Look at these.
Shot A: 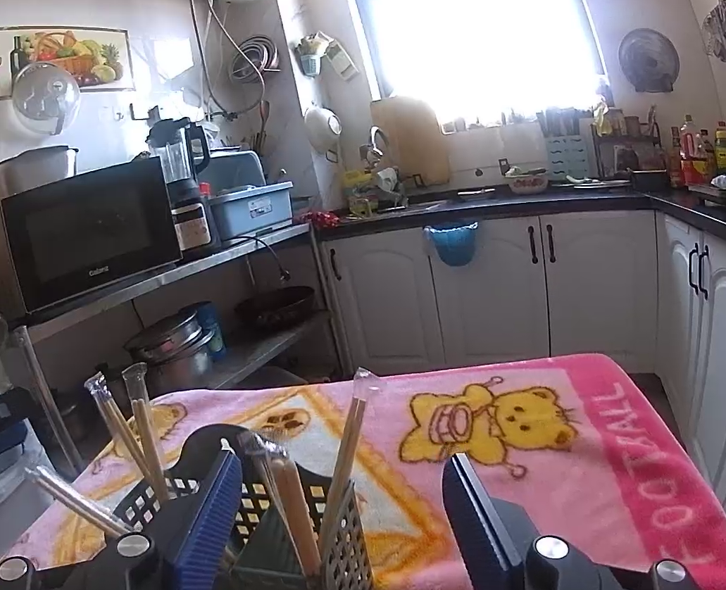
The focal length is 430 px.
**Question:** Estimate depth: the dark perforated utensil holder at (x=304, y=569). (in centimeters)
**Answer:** Maybe 19 cm.

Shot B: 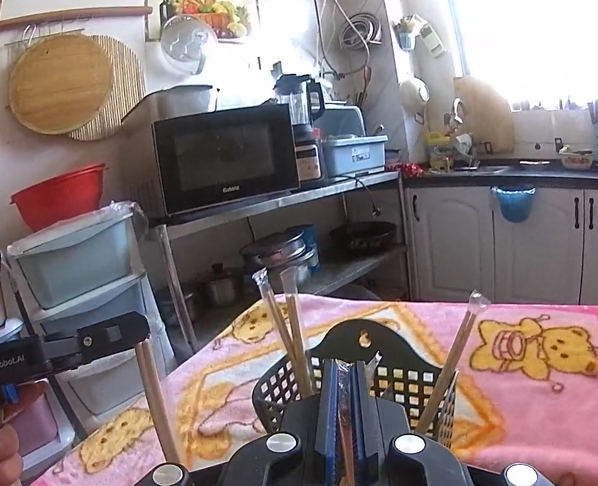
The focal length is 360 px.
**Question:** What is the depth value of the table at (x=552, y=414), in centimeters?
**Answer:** Around 31 cm.

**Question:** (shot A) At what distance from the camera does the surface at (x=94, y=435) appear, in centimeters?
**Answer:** That's 95 cm.

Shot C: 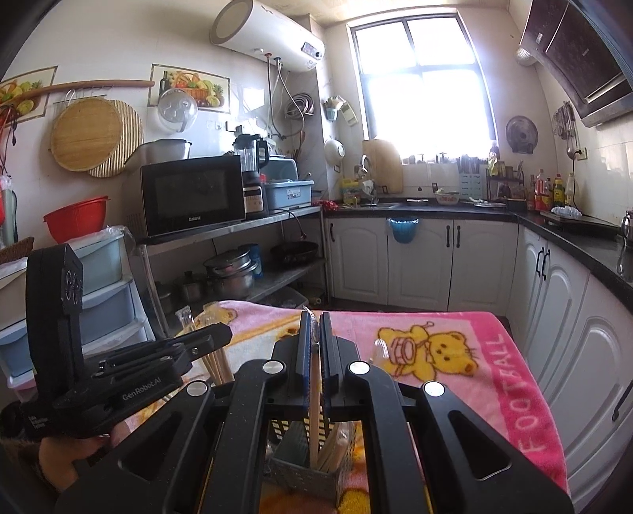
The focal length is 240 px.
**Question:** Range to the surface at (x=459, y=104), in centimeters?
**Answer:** Maybe 143 cm.

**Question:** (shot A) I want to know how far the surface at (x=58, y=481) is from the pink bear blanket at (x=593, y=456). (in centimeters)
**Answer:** About 48 cm apart.

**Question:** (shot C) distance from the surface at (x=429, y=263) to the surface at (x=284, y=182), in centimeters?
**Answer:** It's about 98 cm.

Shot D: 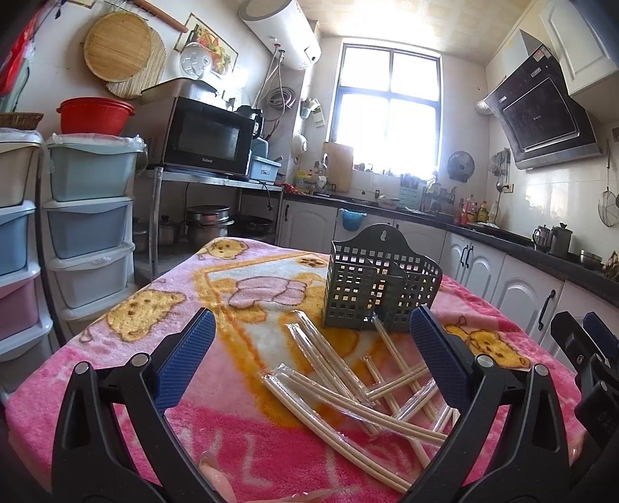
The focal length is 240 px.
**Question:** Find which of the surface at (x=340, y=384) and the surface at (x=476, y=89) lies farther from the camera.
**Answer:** That's the surface at (x=476, y=89).

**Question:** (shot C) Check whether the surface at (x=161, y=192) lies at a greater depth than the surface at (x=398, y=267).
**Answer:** no

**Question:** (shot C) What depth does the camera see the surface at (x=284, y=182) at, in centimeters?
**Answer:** Its depth is about 134 cm.

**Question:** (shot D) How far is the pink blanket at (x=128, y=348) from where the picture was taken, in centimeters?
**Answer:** 20 cm or so.

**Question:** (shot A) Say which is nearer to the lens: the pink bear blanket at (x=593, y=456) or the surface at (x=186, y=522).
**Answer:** The surface at (x=186, y=522) is closest.

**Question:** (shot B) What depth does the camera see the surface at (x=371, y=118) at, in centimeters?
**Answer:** It's 197 cm away.

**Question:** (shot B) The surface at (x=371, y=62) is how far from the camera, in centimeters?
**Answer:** Approximately 186 cm.

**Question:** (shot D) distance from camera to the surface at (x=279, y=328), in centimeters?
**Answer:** I'd estimate 33 cm.

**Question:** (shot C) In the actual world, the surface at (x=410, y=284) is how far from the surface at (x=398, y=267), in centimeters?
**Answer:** Best guess: 14 cm.

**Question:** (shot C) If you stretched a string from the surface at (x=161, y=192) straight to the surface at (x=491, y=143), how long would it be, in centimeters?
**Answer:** 215 cm or so.

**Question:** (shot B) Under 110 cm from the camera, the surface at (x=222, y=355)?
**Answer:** yes

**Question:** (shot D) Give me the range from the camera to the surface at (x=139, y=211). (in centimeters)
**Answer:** 94 cm, roughly.

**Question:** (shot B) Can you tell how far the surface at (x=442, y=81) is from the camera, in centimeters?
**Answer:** Looks like 190 cm.

